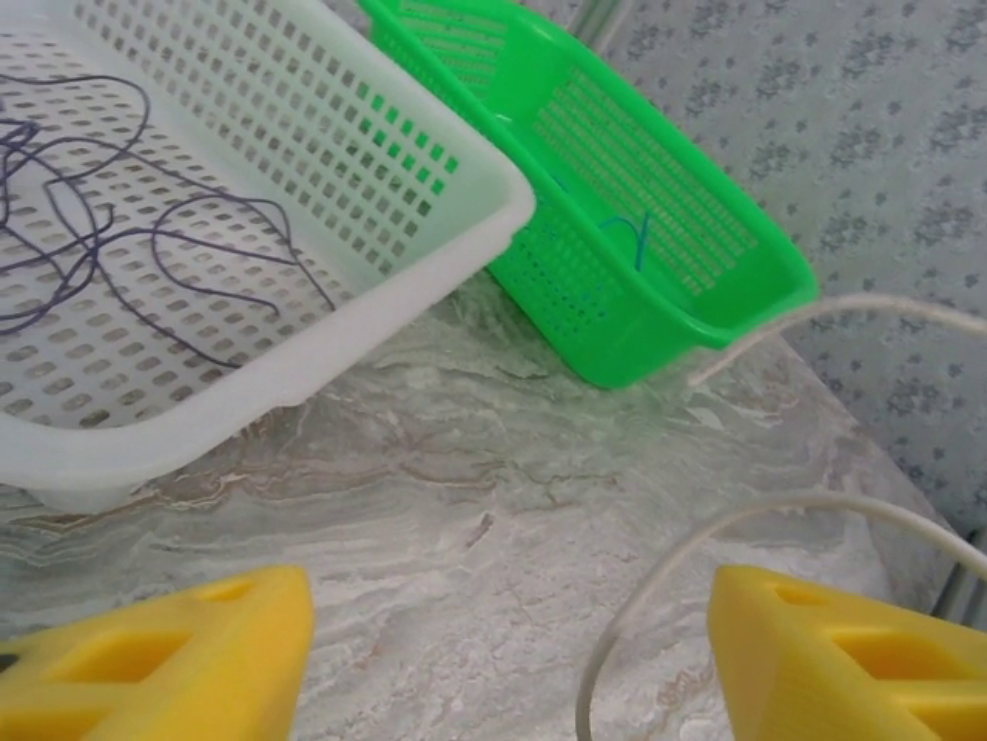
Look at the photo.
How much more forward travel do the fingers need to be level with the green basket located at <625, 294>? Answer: 10.0 in
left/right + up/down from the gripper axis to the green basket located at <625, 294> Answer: 2.6 in right, then 1.4 in down
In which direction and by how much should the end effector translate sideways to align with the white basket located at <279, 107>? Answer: 5.0 in left
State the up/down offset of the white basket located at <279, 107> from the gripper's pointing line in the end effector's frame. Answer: 2.4 in up
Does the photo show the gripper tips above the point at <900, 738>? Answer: yes
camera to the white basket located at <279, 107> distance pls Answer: 13.2 in
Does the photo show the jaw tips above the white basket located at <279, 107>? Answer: no
